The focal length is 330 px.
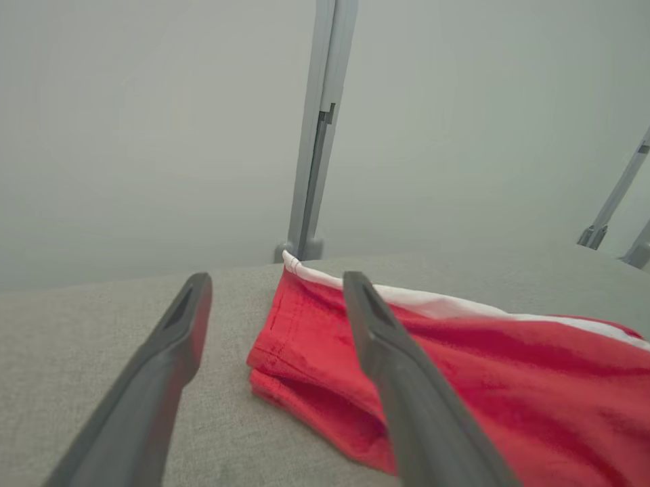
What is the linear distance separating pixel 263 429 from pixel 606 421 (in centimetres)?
17.7

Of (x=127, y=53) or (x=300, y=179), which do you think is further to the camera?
(x=300, y=179)

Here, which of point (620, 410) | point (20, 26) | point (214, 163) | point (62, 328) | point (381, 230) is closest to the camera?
point (620, 410)

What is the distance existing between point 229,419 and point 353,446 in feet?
0.232

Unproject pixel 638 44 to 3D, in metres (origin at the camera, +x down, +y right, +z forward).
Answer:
(-0.463, 0.727, 0.822)

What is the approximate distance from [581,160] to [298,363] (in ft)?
3.494

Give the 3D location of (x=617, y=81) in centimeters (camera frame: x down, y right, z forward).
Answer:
(-38.9, 70.0, 85.2)

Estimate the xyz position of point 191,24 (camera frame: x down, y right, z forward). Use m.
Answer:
(-0.300, -0.181, 0.438)

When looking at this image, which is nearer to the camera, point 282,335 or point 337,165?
point 282,335

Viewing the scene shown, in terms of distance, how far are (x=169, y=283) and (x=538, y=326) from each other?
0.295 meters

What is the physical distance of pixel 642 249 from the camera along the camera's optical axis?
1061mm

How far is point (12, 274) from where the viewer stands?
0.464 m

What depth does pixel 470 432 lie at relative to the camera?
0.060 m

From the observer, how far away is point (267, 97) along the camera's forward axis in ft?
1.734

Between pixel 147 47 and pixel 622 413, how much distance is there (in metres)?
0.581

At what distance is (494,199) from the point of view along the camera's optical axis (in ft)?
2.889

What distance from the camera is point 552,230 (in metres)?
1.053

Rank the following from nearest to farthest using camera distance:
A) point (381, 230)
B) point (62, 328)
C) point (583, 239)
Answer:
point (62, 328), point (381, 230), point (583, 239)

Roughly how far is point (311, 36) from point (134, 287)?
45.4 centimetres

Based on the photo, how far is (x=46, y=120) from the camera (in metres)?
0.406

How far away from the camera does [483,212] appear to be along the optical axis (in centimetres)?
88.8

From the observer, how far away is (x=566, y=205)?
1.017m

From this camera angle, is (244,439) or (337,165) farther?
(337,165)
